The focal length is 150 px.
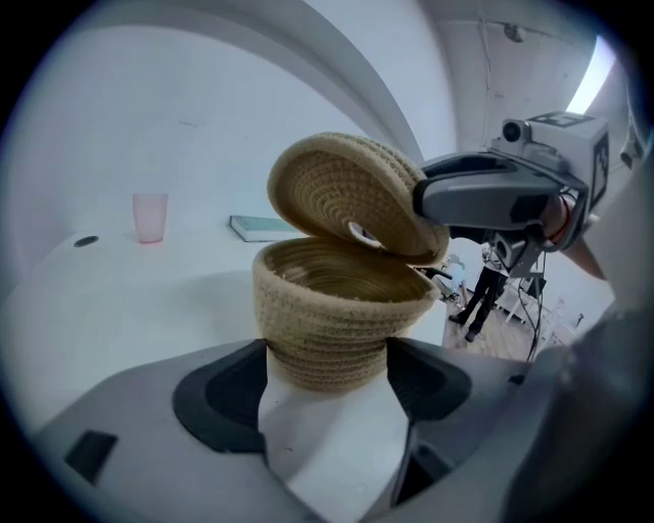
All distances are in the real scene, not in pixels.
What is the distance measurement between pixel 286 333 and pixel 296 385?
0.221 feet

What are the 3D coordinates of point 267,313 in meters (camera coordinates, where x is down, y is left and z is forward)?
(0.030, 0.037, 0.084)

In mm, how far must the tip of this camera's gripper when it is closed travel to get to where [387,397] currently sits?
90

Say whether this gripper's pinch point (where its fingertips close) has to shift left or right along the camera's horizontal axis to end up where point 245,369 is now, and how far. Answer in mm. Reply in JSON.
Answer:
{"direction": "left", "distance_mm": 44}

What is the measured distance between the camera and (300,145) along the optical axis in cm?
8.0

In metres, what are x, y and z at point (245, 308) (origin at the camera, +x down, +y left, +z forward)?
(0.059, 0.104, 0.172)

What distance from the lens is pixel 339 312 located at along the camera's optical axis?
0.075m

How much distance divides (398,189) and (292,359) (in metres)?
0.119

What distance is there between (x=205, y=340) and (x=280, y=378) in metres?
0.082

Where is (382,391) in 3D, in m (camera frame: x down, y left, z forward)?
(0.126, -0.051, 0.118)

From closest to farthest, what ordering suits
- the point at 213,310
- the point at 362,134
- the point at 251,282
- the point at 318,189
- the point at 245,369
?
the point at 245,369 → the point at 318,189 → the point at 213,310 → the point at 251,282 → the point at 362,134

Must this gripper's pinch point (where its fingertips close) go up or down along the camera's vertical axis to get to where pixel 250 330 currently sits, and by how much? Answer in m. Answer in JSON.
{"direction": "down", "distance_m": 0.020}

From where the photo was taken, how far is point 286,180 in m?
0.108

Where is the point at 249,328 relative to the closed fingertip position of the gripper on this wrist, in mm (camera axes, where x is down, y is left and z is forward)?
(19, 95, 39)

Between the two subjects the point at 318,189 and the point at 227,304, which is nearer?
the point at 318,189

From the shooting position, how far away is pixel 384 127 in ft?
2.491

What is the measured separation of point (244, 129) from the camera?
1.128 feet

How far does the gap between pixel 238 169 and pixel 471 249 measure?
4.800 m

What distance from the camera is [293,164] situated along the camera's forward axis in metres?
0.093

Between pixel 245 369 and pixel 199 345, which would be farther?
pixel 199 345

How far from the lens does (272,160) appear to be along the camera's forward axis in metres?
0.456

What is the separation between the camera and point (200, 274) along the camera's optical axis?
0.654ft

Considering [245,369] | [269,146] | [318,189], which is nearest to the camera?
[245,369]

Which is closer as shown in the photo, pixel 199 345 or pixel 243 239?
pixel 199 345

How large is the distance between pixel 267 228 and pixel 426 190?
0.421 meters

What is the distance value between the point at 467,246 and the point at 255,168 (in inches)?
186.86

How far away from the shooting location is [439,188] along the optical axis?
6.5cm
